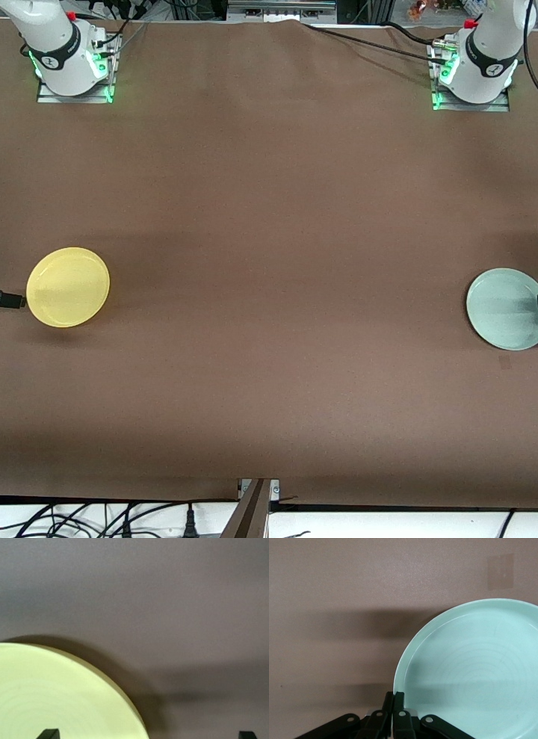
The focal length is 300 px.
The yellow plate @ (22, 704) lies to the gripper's left.
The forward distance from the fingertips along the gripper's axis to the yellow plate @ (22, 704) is 59 millimeters.
